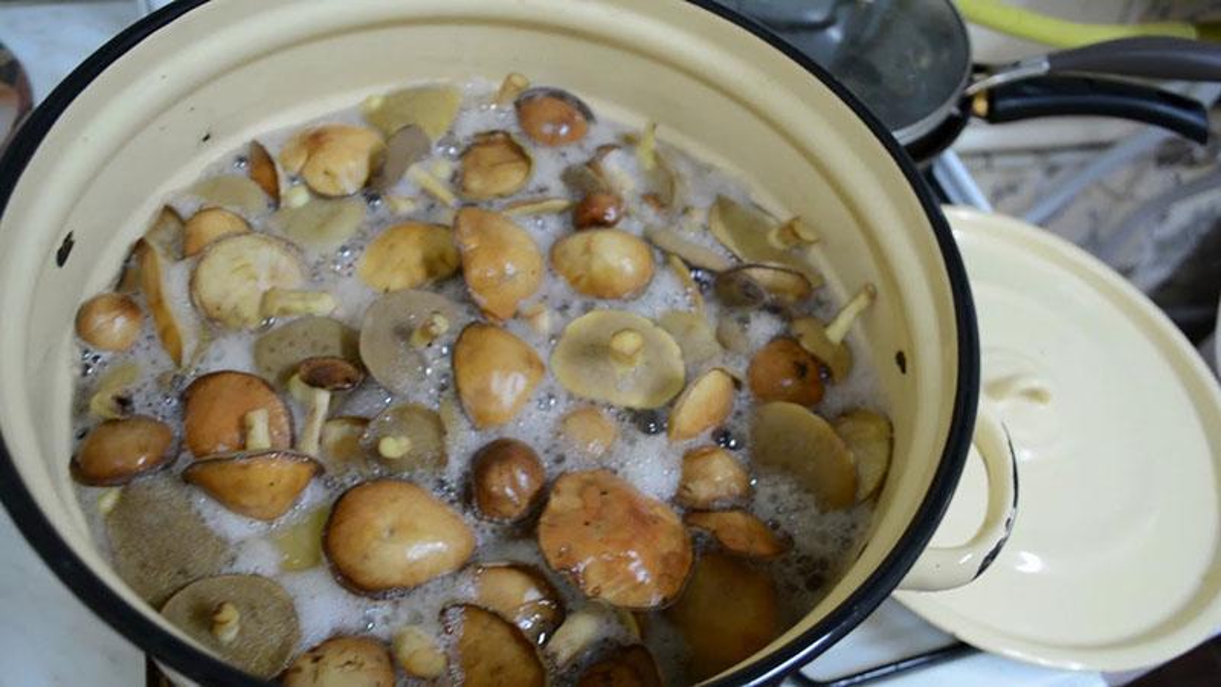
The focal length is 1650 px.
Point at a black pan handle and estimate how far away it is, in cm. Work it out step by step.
Position in the image: (1093, 104)
Opposite edges: (977, 95), (1206, 113)
Apparent size = √((1206 − 977)² + (113 − 95)²) = 230 px
True size ≈ 12.5 cm
Depth = focal length × true size / apparent size = 1650 × 12.5 / 230 = 89.7 cm
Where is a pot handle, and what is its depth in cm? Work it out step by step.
Position in the image: (994, 521)
Opposite edges: (945, 588), (1008, 432)
Apparent size = √((1008 − 945)² + (588 − 432)²) = 168 px
True size ≈ 6.5 cm
Depth = focal length × true size / apparent size = 1650 × 6.5 / 168 = 63.8 cm
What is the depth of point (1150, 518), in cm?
83.3
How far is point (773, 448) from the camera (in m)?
0.719
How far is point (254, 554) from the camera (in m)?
0.669
